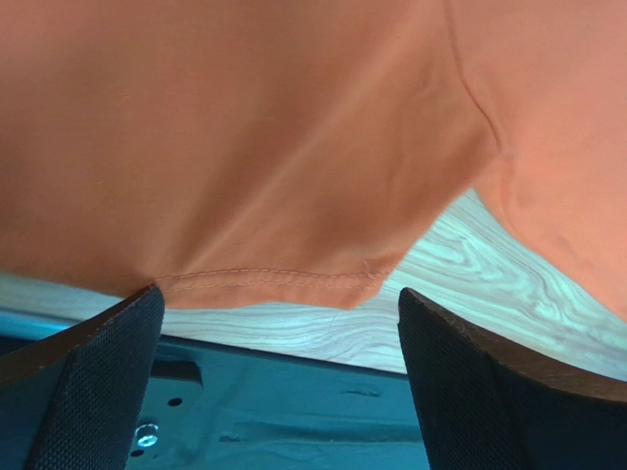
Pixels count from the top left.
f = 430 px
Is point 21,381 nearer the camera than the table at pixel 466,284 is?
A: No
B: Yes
B
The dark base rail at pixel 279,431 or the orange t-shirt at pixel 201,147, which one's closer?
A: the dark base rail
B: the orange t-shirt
B
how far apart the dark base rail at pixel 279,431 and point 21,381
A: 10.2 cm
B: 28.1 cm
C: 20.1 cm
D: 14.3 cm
C
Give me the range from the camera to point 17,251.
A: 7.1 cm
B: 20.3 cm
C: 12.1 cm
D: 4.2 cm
C
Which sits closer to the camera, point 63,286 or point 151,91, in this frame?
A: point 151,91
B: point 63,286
A
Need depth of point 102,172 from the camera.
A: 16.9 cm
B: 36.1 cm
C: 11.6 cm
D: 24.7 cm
C
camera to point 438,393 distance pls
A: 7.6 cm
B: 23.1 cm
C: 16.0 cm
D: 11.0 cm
D
